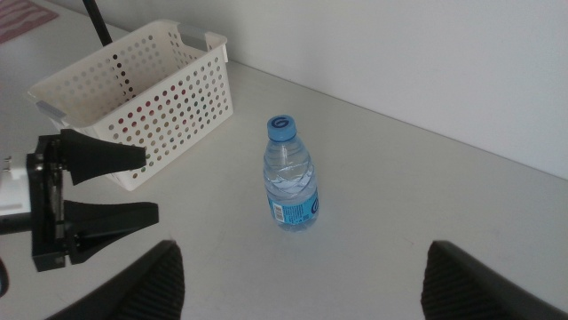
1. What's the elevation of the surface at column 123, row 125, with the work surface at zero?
It's 11.3 centimeters up.
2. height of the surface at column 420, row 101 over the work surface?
It's 4.8 centimeters up.
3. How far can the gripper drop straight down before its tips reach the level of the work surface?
The tips are 31.8 centimeters up.
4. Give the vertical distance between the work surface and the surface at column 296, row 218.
It's 3.4 centimeters up.
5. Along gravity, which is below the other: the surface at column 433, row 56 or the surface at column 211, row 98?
It's the surface at column 211, row 98.
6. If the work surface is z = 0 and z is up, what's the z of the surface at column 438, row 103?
Its height is 5.4 centimeters.
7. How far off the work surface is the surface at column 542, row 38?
Its height is 18.5 centimeters.
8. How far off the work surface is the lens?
It's 42.3 centimeters up.
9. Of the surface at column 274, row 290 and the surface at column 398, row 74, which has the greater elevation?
It's the surface at column 398, row 74.
